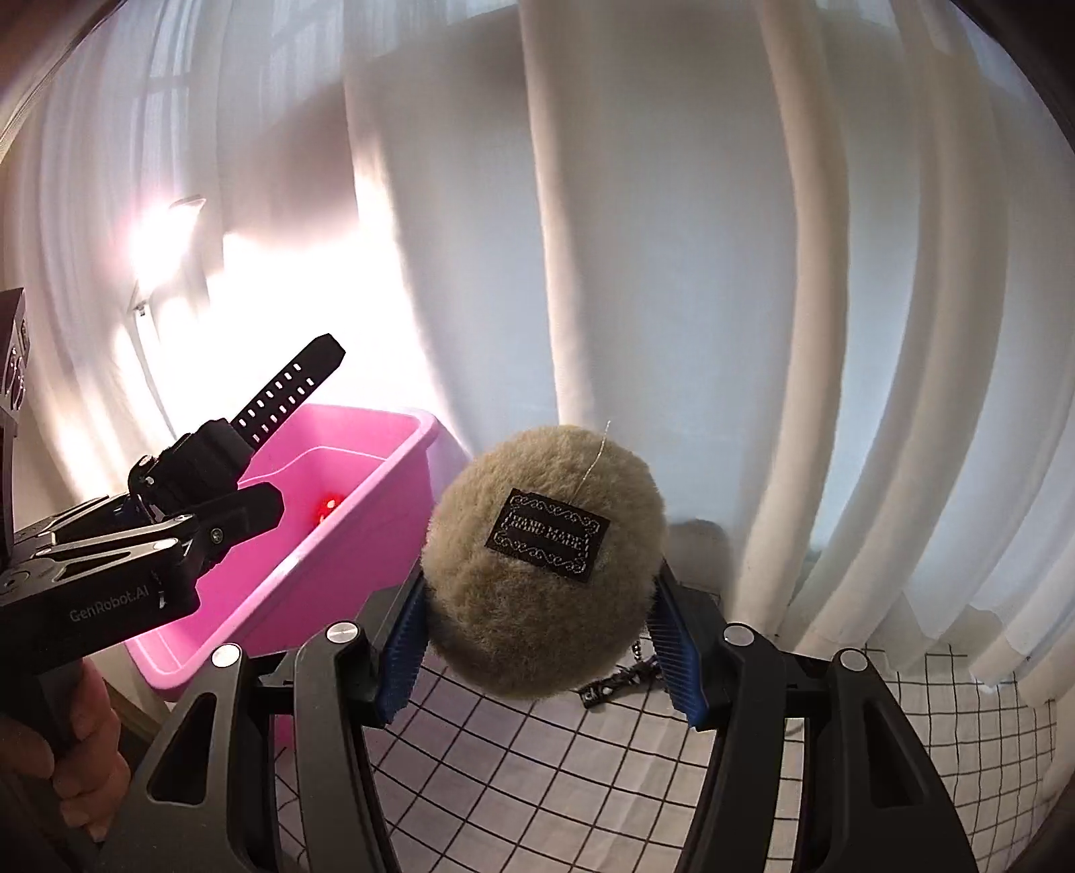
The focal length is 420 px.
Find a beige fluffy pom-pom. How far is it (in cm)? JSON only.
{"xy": [545, 571], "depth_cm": 9.4}
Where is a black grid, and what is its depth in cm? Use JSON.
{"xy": [538, 773], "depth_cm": 27.1}
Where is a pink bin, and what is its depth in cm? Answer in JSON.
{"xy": [377, 531], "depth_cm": 33.9}
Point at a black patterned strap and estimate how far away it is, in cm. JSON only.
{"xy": [615, 685], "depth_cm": 32.8}
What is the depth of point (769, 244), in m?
0.229
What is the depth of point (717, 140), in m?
0.205
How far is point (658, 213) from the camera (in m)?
0.246
